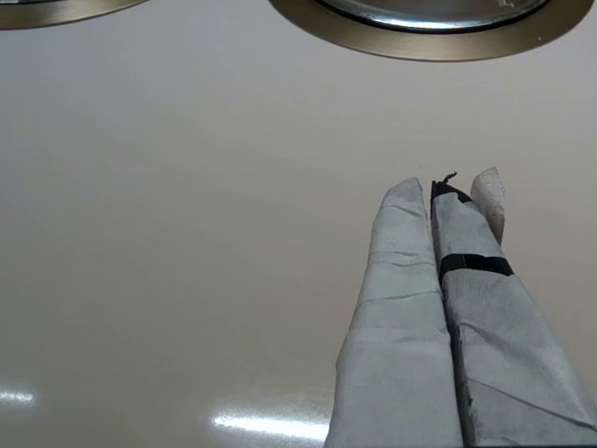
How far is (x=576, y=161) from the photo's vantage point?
292 millimetres

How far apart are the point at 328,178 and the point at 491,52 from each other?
16.4cm

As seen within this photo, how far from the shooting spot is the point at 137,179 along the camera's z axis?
0.315 metres

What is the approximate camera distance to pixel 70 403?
243 mm

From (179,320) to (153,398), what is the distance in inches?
1.45

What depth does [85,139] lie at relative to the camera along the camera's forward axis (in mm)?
339

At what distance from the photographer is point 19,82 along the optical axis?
1.238ft

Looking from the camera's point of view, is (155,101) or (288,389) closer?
(288,389)

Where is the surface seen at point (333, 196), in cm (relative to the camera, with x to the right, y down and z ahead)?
(2.1, -1.6, 29.5)

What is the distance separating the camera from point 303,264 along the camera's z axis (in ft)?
0.885

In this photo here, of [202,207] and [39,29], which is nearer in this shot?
[202,207]

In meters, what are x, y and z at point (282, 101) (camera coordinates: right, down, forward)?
(-0.009, -0.080, 0.347)

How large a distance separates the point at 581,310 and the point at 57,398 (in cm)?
24.3

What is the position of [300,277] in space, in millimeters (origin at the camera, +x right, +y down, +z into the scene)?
(2, 27, 266)

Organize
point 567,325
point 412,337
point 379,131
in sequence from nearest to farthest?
point 412,337, point 567,325, point 379,131

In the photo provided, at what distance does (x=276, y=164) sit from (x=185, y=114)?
75mm

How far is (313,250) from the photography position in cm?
27.4

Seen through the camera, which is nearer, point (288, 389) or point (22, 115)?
point (288, 389)

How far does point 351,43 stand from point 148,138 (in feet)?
0.514

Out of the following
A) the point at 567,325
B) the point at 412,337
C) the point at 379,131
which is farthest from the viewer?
the point at 379,131

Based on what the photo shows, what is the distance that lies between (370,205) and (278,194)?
0.170ft

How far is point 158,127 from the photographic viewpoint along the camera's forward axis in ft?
1.116

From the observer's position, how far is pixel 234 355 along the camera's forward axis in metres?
0.246
